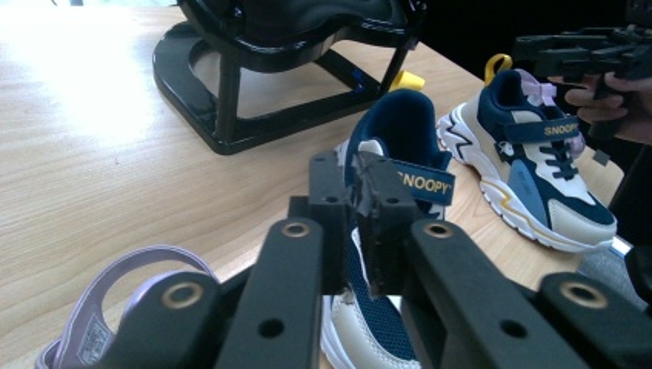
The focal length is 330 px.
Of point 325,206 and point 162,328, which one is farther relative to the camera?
point 325,206

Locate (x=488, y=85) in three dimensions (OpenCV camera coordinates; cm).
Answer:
(18.6, -11.2, 37.7)

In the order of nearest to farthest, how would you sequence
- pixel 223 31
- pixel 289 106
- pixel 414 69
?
1. pixel 223 31
2. pixel 289 106
3. pixel 414 69

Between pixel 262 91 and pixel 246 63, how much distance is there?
150mm

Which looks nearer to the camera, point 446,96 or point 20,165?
point 20,165

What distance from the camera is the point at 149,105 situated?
321 millimetres

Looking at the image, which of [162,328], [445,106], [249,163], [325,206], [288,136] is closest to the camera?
[162,328]

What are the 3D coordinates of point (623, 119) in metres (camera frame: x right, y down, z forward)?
(0.340, -0.073, 0.376)

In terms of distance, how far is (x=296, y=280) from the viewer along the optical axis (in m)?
0.061

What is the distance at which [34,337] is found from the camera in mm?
172

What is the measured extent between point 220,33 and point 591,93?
1.318 feet

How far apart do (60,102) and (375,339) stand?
0.324 metres

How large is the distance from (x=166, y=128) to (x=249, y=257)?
0.506 feet

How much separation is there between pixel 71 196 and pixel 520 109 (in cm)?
40.2

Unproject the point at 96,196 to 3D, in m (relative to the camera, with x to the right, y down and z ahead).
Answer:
(-0.164, 0.009, 0.238)

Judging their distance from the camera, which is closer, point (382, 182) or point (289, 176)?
point (382, 182)

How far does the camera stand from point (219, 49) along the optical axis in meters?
0.239

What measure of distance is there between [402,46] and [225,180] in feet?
0.780

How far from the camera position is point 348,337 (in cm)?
18.7

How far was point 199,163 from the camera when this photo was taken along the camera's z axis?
287mm

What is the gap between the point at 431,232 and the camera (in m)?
0.077

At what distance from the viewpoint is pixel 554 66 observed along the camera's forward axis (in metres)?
0.361

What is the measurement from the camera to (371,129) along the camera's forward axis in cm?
25.6
